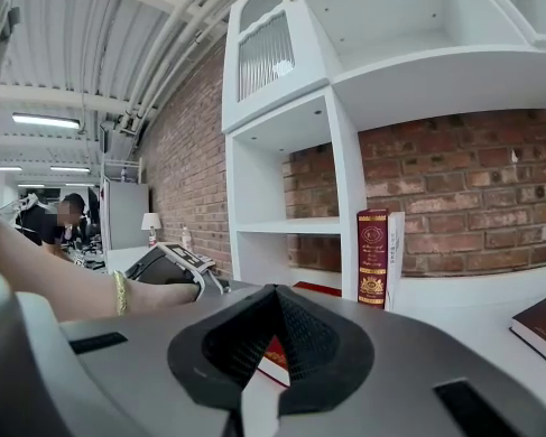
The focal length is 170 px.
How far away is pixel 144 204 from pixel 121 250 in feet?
2.32

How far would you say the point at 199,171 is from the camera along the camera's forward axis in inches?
44.18

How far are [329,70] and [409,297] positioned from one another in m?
0.56

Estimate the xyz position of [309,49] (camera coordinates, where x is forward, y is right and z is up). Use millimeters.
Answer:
(230, 71, 323)

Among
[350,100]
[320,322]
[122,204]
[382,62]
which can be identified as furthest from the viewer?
[122,204]

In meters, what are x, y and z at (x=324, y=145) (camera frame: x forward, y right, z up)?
(0.554, 0.185, 0.261)

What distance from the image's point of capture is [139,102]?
1.84 m

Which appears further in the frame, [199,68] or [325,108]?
[199,68]

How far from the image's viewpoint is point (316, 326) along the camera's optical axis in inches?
2.93

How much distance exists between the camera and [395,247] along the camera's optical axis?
24.5cm

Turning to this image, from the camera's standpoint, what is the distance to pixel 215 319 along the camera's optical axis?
2.82 inches

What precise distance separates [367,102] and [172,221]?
1720 mm

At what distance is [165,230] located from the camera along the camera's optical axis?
1.65m

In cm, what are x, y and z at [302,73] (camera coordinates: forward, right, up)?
(24.8, 5.4, 27.0)

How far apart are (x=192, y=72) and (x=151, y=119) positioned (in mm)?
1534

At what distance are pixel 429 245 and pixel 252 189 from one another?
53.6cm

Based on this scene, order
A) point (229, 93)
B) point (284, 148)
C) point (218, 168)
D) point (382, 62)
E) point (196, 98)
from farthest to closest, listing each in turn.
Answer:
point (196, 98) → point (218, 168) → point (284, 148) → point (229, 93) → point (382, 62)

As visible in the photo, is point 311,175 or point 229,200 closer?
point 229,200

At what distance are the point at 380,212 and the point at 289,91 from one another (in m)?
0.28

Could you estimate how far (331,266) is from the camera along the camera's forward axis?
58.0 cm

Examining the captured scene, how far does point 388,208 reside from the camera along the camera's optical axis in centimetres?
44.8

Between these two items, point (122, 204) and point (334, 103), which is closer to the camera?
point (334, 103)

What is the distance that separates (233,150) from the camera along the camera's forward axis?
0.41 meters
